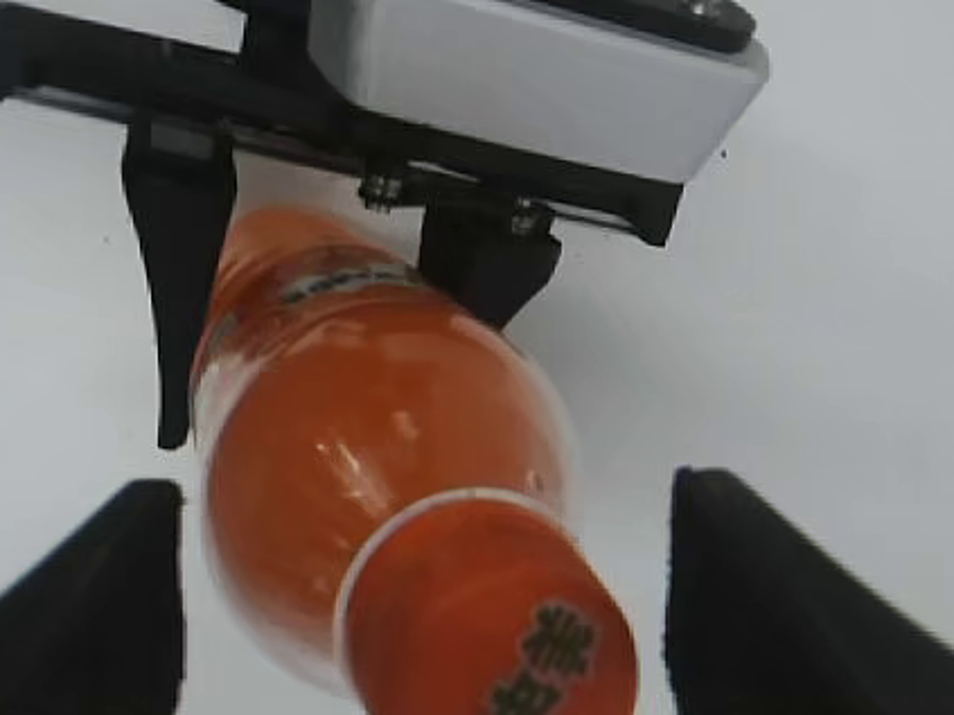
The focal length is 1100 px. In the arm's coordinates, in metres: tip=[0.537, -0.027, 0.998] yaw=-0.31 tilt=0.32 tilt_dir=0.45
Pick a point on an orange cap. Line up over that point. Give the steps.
Orange cap: at (499, 689)
Where the gripper would land: (434, 562)
Gap right in the image ~ 0.004 m
Gap up in the image ~ -0.009 m
Image right, in the arm's axes = (cos(yaw), sin(yaw)) = (cos(-0.31), sin(-0.31)) = (0.952, -0.305)
Image up, in the arm's axes = (-sin(yaw), cos(yaw)) = (0.305, 0.952)
Move = gap right * image right + gap up * image up = 0.004 * (0.952, -0.305) + (-0.009) * (0.305, 0.952) = (0.001, -0.010) m
Goal = tip + move = (0.537, -0.027) + (0.001, -0.010) = (0.538, -0.037) m
Distance to move = sqrt(0.001**2 + (-0.010)**2) = 0.010 m
Already lined up (within 0.02 m)? 0.010 < 0.02, so yes
